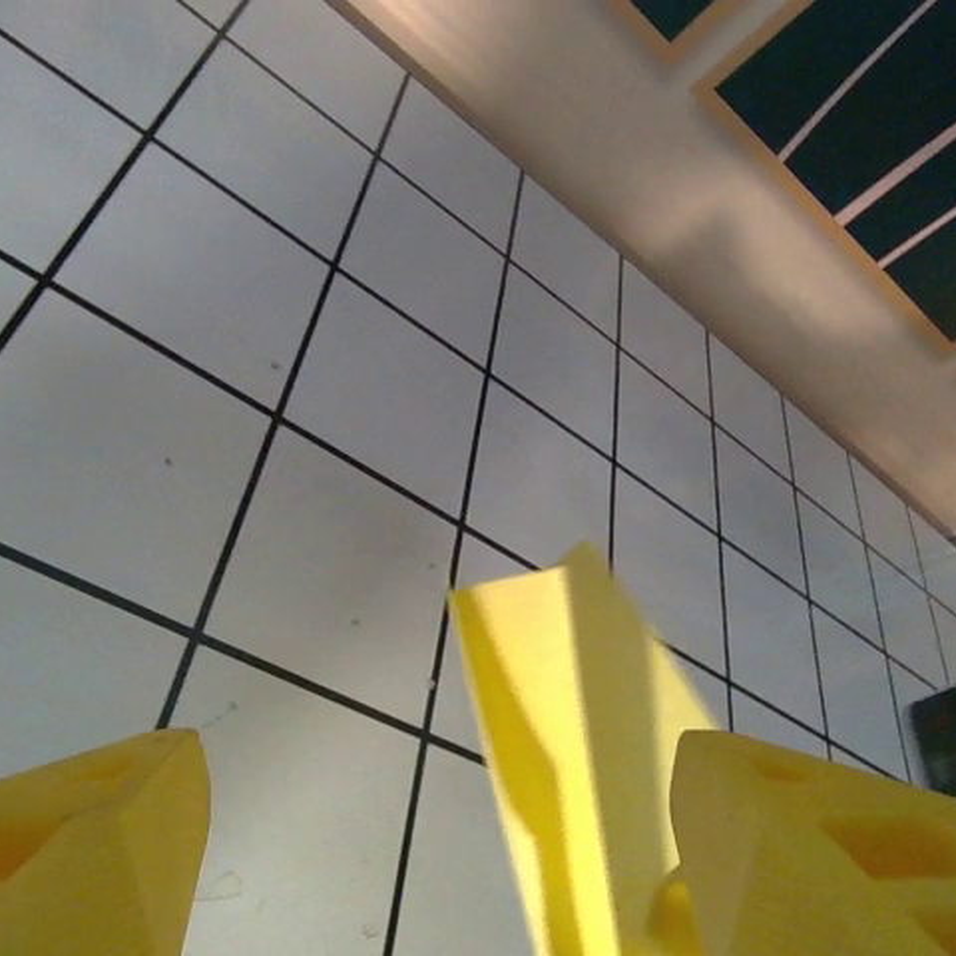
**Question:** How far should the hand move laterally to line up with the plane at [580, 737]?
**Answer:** 3.6 cm right, roughly.

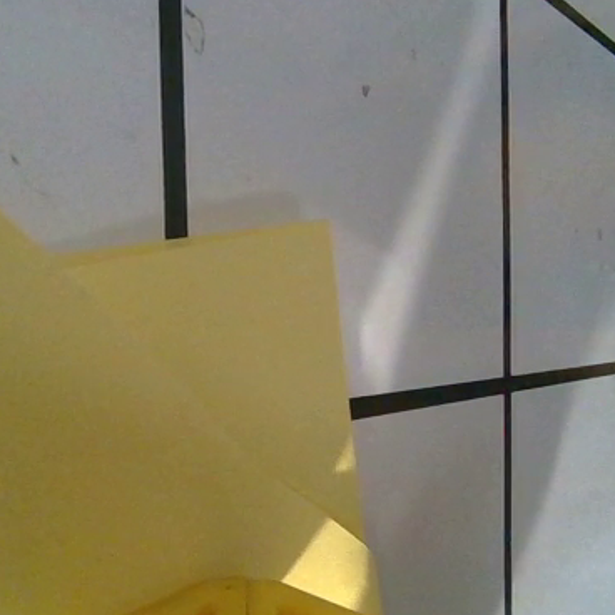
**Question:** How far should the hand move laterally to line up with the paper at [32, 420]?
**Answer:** 2.4 cm left, roughly.

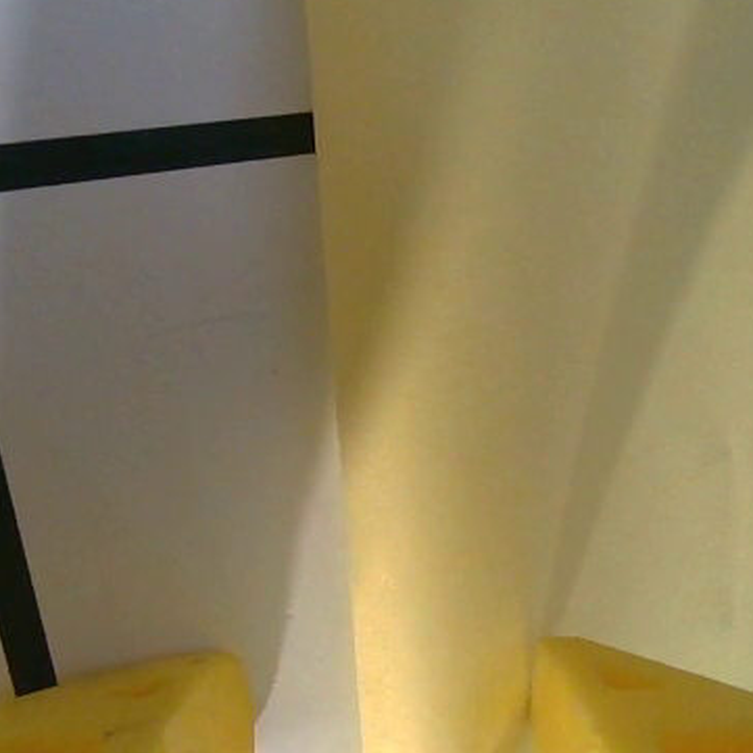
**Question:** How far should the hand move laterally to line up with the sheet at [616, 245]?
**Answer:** 2.8 cm right, roughly.

